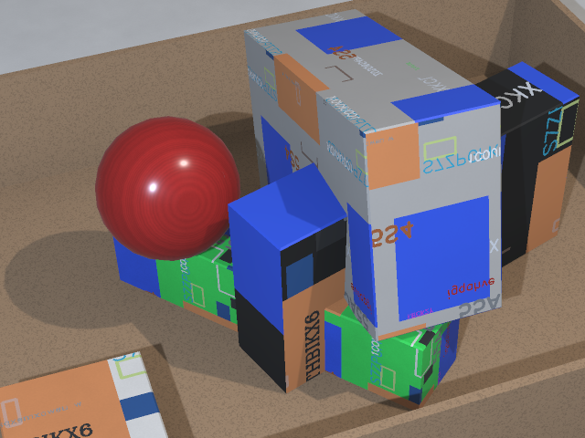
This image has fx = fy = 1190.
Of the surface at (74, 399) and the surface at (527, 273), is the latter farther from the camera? yep
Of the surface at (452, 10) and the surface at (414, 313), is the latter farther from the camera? nope
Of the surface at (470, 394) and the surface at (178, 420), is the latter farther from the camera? yep
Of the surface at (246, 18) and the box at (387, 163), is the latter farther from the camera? nope
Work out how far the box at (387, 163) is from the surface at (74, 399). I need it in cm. Roughly 17.5 centimeters in a straight line.
